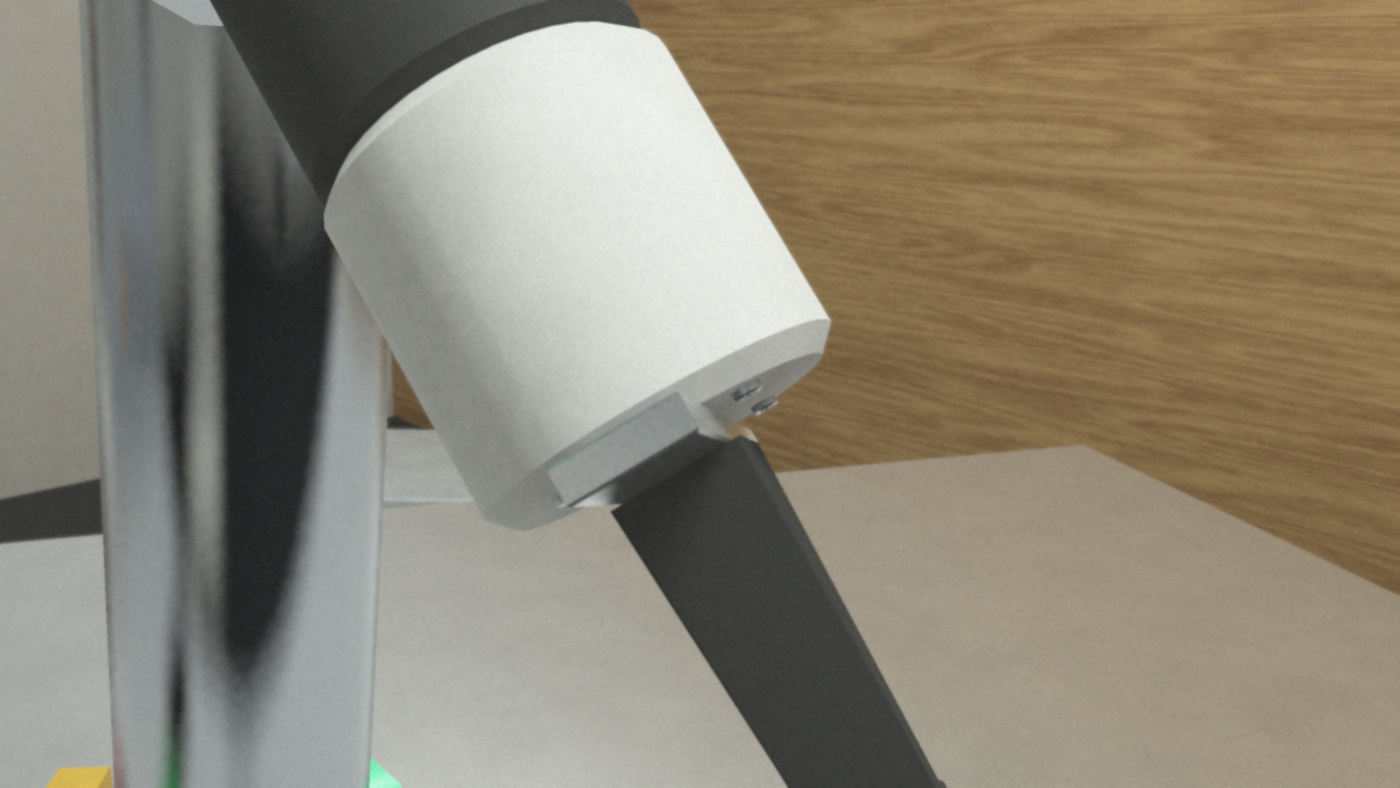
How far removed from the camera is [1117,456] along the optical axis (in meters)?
2.534

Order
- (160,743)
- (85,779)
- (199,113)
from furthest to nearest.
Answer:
(85,779) > (160,743) > (199,113)

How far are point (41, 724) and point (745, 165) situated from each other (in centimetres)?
243.7

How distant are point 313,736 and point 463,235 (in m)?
0.268

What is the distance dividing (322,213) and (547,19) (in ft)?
0.531

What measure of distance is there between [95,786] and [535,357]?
649 mm

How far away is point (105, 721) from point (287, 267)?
613 mm

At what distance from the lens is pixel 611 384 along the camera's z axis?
0.598 feet

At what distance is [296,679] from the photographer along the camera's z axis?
39.3 cm

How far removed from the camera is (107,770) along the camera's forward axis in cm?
72.6

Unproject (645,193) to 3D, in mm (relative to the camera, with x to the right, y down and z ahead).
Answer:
(-8, -30, 189)

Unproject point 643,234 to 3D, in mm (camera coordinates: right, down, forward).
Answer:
(-8, -23, 187)

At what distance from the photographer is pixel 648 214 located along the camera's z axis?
18.8 centimetres

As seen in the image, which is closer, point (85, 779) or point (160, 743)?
point (160, 743)

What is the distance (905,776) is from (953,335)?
2.612m

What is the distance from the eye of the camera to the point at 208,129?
12.62 inches

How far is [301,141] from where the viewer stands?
8.14 inches

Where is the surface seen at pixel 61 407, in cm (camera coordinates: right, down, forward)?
(-177.2, 3.7, 357.1)

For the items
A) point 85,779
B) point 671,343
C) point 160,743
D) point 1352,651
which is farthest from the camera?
point 1352,651

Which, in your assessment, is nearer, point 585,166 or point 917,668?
point 585,166

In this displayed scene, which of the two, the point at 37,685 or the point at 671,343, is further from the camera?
the point at 37,685

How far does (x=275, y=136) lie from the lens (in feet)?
1.068

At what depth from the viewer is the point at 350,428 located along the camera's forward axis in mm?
375
